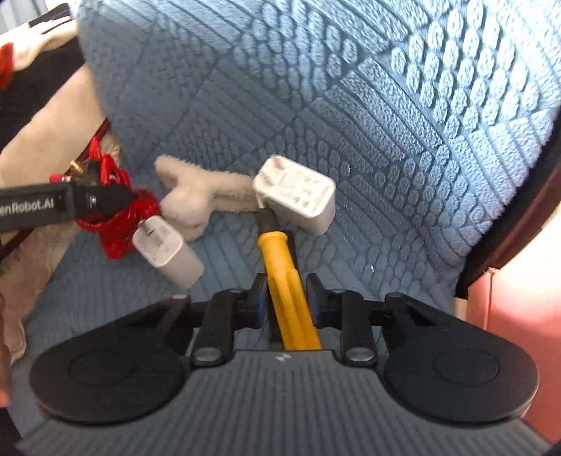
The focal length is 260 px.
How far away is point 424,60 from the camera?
92mm

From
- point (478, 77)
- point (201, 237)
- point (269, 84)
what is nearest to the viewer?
point (478, 77)

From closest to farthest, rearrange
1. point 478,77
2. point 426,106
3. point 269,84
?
1. point 478,77
2. point 426,106
3. point 269,84

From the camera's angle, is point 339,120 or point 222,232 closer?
point 339,120

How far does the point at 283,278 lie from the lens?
12.7 centimetres

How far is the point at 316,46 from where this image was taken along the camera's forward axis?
11.0 centimetres

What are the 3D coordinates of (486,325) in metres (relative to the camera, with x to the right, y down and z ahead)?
(0.130, 0.071, 0.119)

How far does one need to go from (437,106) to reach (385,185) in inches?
2.67

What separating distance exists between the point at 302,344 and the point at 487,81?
14.6cm

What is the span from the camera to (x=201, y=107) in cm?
17.6

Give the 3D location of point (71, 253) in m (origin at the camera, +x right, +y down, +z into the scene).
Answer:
(-0.229, 0.041, 0.207)

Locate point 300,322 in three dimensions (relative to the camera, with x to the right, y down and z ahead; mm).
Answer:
(7, 49, 113)

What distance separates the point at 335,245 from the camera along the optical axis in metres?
0.192

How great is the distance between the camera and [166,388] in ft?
0.135

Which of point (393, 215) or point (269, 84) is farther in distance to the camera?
point (393, 215)

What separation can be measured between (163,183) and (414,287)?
23.6cm

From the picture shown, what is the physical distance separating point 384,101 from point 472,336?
0.115m

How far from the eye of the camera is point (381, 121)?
0.426 ft

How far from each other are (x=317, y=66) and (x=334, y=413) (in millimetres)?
143

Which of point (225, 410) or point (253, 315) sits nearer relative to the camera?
point (225, 410)

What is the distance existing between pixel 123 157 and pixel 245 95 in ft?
0.594

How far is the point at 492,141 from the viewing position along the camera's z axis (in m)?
0.095

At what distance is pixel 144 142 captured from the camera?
224 millimetres
